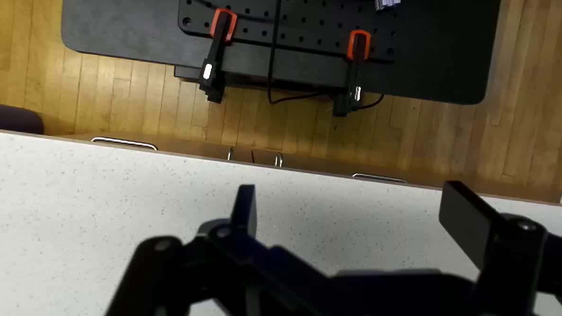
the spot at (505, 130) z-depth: 147.8 cm.
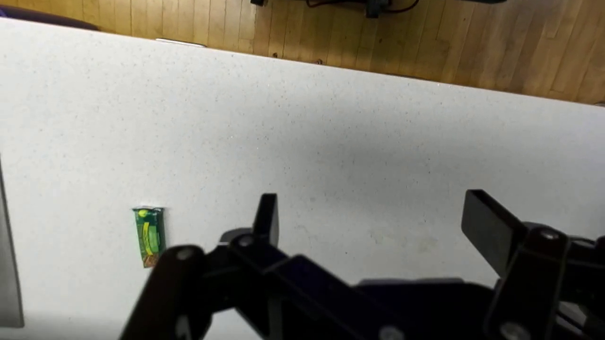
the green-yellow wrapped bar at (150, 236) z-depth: 61.1 cm.
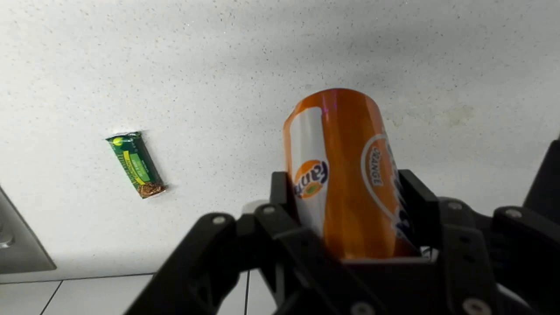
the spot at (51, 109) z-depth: 47.2 cm.
